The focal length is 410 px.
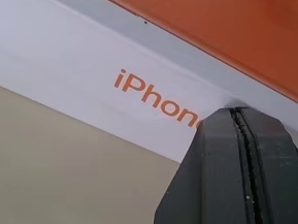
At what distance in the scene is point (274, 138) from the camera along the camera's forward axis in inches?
2.92

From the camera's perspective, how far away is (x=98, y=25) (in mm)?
94

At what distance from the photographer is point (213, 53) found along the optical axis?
0.101 m

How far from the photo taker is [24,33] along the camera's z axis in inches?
4.13

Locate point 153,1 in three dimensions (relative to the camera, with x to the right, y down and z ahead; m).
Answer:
(0.001, -0.029, 0.105)

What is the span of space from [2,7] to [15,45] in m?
0.012

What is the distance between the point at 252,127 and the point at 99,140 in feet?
0.219

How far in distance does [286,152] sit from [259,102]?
1.11 inches

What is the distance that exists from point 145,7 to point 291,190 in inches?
2.34

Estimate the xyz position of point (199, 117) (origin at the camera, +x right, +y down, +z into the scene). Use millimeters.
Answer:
(13, 1, 105)

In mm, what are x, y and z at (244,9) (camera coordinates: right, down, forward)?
(28, -31, 118)

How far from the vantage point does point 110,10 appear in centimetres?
9.7

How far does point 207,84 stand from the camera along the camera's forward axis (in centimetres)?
9.5

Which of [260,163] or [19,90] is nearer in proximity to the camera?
[260,163]

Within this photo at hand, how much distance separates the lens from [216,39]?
10.4 centimetres

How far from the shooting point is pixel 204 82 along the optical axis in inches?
3.75

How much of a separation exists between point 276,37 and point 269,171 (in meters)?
0.061

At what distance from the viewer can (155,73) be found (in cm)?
9.9
